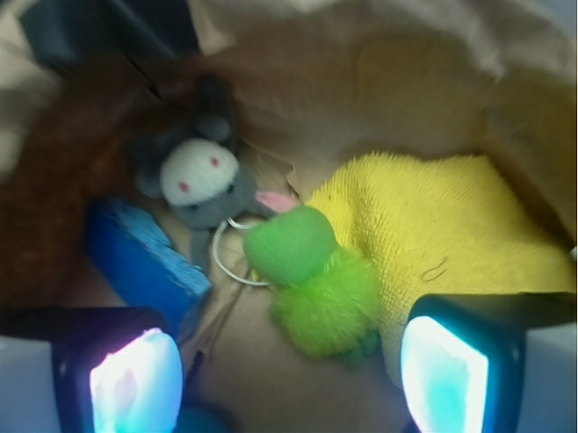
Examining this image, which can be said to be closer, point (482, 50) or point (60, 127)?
point (482, 50)

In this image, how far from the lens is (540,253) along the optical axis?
11.5cm

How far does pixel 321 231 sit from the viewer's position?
0.393 feet

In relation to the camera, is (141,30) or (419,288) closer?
(141,30)

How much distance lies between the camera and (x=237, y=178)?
0.415ft

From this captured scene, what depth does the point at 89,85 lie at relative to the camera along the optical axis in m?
0.121

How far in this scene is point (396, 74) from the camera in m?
0.113

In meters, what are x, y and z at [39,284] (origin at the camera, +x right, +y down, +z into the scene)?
(-0.120, 0.032, 0.143)

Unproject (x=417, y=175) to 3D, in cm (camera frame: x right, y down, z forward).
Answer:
(6.6, -2.1, 13.6)

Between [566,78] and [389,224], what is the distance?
75 millimetres

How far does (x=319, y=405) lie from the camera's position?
5.38 inches

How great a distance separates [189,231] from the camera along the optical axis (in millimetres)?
143

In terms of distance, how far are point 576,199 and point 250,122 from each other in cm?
14.3

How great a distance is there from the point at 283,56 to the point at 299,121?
35mm

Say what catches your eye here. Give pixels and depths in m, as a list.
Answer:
- blue block (144, 257): 0.126 m
- yellow cloth (452, 235): 0.120 m
- lime-green plush (316, 280): 0.114 m
- gray animal (199, 177): 0.116 m

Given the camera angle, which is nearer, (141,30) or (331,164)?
(141,30)

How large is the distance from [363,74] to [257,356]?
0.439 ft

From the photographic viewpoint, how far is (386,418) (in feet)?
0.442
